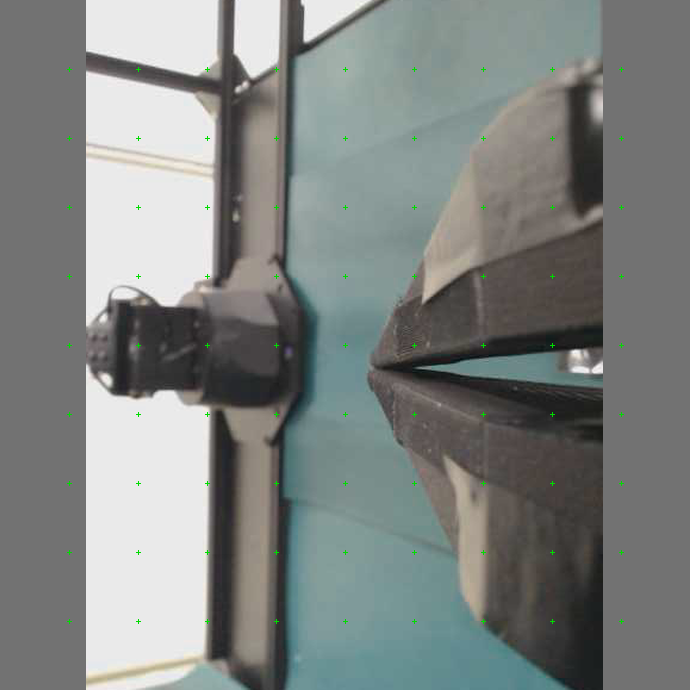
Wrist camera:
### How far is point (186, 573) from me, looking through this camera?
Looks like 1.437 meters.

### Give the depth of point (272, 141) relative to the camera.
Roughly 0.742 meters from the viewpoint.

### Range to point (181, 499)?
1.417 meters from the camera.

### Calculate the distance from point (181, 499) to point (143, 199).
That's roughly 0.555 meters.

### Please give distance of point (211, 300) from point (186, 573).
It comes to 0.906 meters.

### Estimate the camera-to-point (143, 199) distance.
About 1.355 meters.

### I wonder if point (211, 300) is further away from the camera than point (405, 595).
Yes

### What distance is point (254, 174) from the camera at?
Looks like 0.775 meters.

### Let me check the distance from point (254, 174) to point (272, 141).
About 0.047 meters, straight-line.

